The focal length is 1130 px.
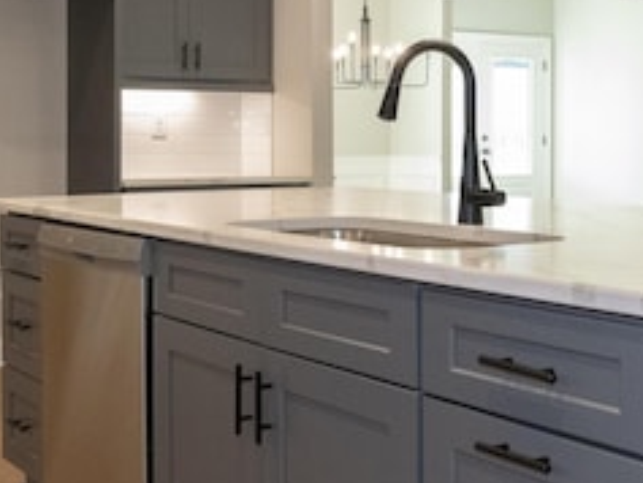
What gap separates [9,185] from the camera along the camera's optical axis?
5176mm

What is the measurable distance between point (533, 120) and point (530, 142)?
0.22 m

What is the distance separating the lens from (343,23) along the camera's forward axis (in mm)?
10872

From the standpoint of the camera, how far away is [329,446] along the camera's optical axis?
2.04 m

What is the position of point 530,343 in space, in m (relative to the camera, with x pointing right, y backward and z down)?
(0.29, -1.64, 0.14)

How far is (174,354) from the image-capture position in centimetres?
251

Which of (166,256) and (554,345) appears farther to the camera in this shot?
(166,256)

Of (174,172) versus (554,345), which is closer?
(554,345)

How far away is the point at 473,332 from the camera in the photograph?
1.73m

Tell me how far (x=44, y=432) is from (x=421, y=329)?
5.29 feet

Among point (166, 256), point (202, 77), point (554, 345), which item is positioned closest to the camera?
point (554, 345)

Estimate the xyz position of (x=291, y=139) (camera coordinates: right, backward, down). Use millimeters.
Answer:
(-154, -5662, -513)

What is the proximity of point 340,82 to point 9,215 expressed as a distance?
7186mm

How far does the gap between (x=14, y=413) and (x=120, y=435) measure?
2.42ft

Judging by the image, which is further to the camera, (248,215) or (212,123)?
(212,123)

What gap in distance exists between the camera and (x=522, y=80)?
11375 millimetres

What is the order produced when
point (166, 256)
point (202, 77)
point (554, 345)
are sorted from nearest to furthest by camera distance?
point (554, 345)
point (166, 256)
point (202, 77)

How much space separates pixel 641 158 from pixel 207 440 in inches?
349

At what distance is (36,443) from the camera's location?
3166mm

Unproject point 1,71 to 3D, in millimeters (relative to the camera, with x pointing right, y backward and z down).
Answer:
(-1482, -5093, -783)

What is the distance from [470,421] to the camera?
5.72 ft

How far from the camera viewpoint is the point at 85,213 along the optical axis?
286cm

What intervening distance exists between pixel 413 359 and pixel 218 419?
2.17 feet
